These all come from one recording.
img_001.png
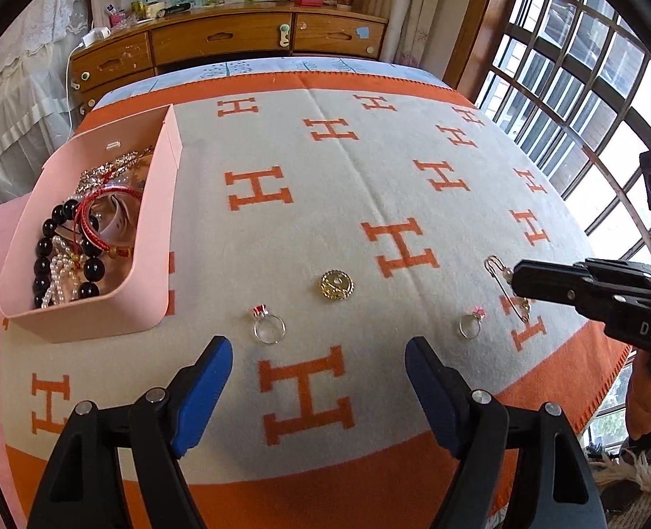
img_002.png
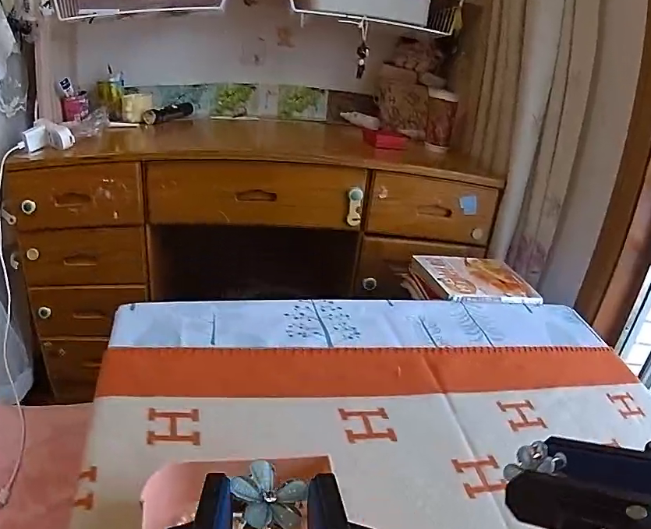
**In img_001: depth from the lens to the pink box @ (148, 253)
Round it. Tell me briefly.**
I'd estimate 0.12 metres.

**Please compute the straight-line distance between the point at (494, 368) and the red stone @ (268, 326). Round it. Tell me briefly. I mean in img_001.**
Estimated: 0.15 metres.

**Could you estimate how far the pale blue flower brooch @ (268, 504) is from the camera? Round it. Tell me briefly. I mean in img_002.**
The pale blue flower brooch @ (268, 504) sits about 0.11 metres away.

